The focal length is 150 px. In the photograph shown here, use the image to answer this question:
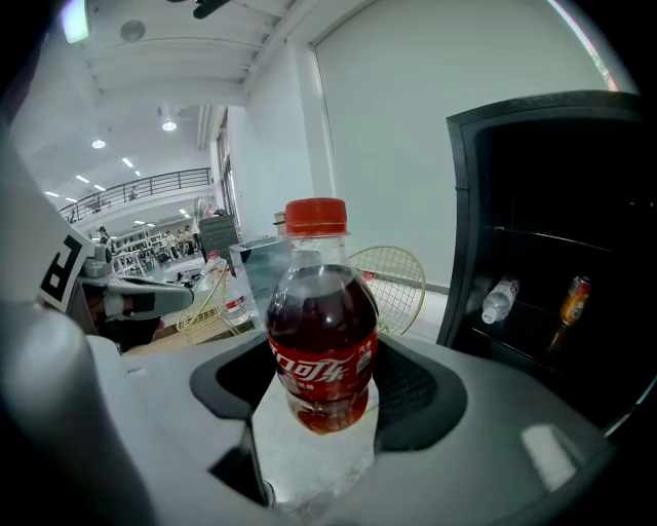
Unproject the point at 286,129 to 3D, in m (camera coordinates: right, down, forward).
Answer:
(-0.302, -0.980, 0.960)

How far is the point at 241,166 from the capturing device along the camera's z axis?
1760 millimetres

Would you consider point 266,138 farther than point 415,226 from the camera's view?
Yes

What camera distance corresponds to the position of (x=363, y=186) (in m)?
0.910

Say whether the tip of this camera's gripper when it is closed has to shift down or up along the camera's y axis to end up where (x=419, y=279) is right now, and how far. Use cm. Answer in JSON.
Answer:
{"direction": "down", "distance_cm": 6.9}

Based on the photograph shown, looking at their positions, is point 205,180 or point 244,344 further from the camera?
point 205,180

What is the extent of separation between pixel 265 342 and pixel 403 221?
0.873m

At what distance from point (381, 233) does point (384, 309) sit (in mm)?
450

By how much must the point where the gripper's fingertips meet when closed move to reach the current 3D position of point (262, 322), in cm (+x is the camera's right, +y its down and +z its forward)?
(-37.4, 32.7, 73.1)

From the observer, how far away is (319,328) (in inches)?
2.80

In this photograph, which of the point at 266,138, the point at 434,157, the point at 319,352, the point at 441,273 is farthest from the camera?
the point at 266,138

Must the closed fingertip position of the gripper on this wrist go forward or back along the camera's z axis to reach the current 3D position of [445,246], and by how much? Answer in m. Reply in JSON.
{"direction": "forward", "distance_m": 0.531}

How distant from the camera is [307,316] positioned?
7.2 cm

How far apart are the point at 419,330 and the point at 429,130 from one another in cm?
96.3

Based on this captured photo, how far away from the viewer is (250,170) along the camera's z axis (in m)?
1.582

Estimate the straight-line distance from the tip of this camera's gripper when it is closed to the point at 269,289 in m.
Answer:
0.824

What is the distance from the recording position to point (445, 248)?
64.0 centimetres

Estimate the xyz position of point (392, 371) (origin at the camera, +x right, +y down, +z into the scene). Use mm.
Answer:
(40, 68, 76)

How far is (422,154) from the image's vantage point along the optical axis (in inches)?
23.34

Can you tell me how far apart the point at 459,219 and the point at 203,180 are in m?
5.385

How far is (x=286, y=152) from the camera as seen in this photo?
3.421 ft

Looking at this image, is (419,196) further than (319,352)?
Yes

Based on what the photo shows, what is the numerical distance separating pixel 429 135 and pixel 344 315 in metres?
0.898

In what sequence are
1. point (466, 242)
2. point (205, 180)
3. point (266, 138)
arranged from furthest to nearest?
point (205, 180)
point (266, 138)
point (466, 242)

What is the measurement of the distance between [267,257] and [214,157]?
4.521 m

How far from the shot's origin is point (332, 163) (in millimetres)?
1023

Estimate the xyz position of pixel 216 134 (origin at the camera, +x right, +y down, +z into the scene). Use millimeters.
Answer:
(-3015, -3389, 2975)
